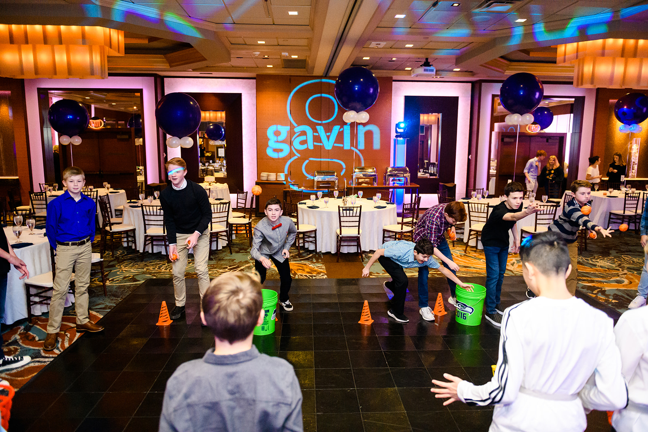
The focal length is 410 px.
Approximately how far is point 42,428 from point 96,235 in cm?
747

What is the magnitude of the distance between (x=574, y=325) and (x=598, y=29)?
7.72 m

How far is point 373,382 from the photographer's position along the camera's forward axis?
3.20m

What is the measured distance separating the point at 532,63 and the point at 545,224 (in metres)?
5.10

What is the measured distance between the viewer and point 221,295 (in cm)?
124

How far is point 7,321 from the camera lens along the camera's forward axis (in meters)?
4.29

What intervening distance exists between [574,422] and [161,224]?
6.75 meters

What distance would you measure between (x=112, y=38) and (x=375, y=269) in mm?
6261

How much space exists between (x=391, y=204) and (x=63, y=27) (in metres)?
6.54

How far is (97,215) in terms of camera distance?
9.17 meters

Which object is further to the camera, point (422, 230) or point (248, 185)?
point (248, 185)

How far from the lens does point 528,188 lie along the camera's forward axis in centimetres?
1012

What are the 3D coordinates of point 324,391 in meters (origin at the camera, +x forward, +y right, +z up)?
(3.07, 0.00, -1.32)

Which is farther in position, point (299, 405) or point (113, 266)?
point (113, 266)

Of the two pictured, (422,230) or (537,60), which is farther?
(537,60)

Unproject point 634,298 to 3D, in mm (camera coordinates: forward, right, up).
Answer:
(5160, 3905, -1046)

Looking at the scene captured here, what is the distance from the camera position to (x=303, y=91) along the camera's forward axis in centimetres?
1163

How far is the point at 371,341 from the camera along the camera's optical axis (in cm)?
391

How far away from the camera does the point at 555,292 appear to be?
152cm

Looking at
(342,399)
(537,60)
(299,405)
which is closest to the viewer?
(299,405)

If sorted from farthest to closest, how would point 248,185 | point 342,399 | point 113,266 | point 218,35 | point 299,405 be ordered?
point 248,185 → point 218,35 → point 113,266 → point 342,399 → point 299,405

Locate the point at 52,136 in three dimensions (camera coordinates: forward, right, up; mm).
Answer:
(12500, -8273, 2422)

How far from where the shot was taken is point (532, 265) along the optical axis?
1584 mm
